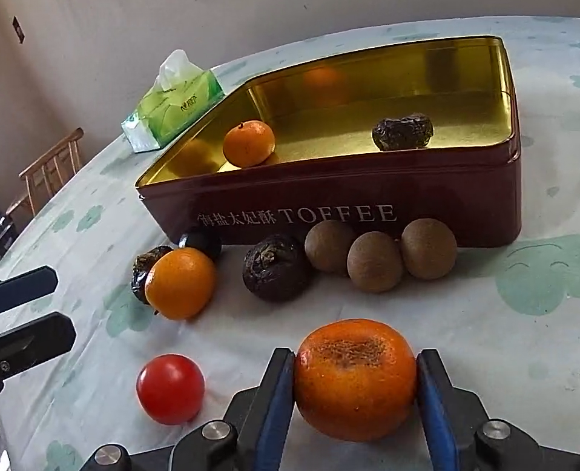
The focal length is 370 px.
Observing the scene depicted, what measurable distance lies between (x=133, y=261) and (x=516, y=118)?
0.272m

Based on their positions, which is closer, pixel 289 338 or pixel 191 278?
pixel 289 338

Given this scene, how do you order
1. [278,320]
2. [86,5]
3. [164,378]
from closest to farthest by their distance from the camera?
[164,378], [278,320], [86,5]

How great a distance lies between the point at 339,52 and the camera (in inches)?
19.70

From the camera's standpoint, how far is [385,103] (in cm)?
30.2

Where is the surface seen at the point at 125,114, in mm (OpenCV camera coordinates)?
(-799, -576, 1586)

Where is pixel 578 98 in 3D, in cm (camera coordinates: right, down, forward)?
(21.3, -11.3, 20.8)

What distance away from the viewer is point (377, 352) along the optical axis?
0.104 metres

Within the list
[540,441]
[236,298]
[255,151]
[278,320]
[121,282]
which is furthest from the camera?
[255,151]

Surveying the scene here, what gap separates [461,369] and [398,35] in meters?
0.509

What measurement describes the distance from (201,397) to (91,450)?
85mm

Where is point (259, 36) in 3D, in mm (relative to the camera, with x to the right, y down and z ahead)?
(-98, -514, 866)

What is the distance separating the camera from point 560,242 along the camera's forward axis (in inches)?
5.17

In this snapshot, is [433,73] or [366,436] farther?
[433,73]

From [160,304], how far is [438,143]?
0.195 metres

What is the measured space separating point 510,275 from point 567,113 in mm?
161

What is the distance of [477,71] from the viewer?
252mm

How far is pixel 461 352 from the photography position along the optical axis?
0.120 metres

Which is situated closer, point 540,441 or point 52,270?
point 540,441

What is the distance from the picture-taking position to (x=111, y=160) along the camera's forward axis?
0.585 metres

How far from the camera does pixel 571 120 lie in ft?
0.627

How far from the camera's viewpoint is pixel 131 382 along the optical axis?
18.1cm

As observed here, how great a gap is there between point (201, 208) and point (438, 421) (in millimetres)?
178
